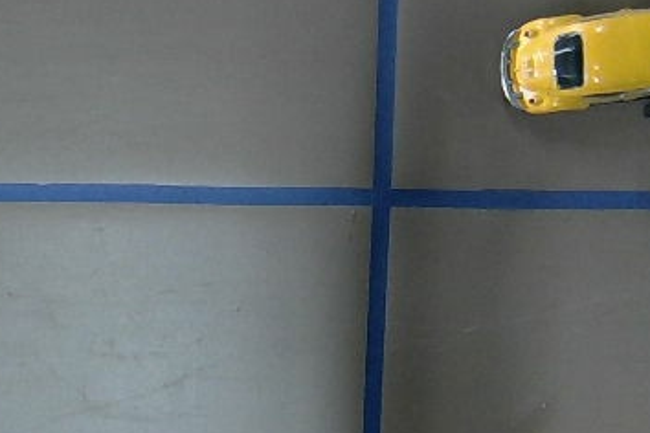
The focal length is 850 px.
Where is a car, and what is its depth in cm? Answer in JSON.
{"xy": [566, 63], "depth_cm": 40.1}
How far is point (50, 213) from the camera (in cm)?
47.4
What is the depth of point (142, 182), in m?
0.471
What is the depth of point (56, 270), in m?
0.480
